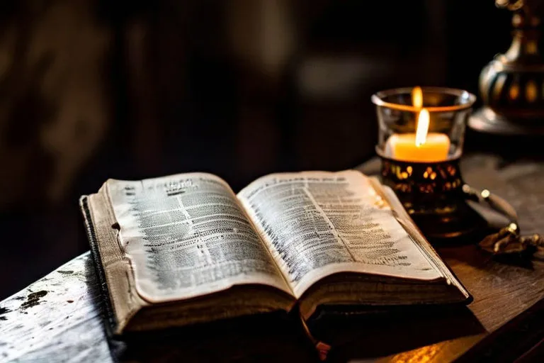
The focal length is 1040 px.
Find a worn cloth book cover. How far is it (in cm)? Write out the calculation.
Location: (256, 249)
Edge pixels: (91, 247), (437, 255)
Size in pixels = √((437 − 91)² + (255 − 247)²) = 346 px
Physical size ≈ 26.0 cm
Distance from the camera = focal length × physical size / size in pixels = 1040 × 26.0 / 346 = 78.2 cm
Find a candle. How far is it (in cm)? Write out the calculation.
Location: (418, 139)
Edge pixels: (416, 161), (421, 88)
Size in pixels = √((421 − 416)² + (161 − 88)²) = 73 px
Physical size ≈ 6.3 cm
Distance from the camera = focal length × physical size / size in pixels = 1040 × 6.3 / 73 = 89.8 cm
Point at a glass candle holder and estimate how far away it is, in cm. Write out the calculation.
Location: (427, 157)
Edge pixels: (411, 88), (445, 237)
Size in pixels = √((445 − 411)² + (237 − 88)²) = 153 px
Physical size ≈ 13.3 cm
Distance from the camera = focal length × physical size / size in pixels = 1040 × 13.3 / 153 = 90.4 cm
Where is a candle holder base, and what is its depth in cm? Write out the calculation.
Location: (434, 198)
Edge pixels: (377, 150), (478, 239)
Size in pixels = √((478 − 377)² + (239 − 150)²) = 135 px
Physical size ≈ 11.6 cm
Distance from the camera = focal length × physical size / size in pixels = 1040 × 11.6 / 135 = 89.4 cm
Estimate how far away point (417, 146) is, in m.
0.902
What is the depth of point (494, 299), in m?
0.802
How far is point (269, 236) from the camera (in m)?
0.815
